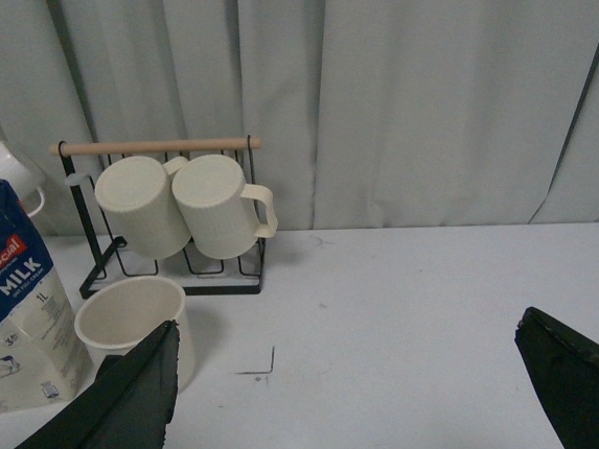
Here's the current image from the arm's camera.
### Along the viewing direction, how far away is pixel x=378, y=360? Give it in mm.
414 millimetres

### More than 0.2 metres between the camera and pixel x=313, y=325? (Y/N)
Y

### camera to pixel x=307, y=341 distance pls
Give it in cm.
43.8 centimetres

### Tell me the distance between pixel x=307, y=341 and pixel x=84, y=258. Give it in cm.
35.3 centimetres

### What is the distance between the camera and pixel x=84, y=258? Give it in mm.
583 millimetres

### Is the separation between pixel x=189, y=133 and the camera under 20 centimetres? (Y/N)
N

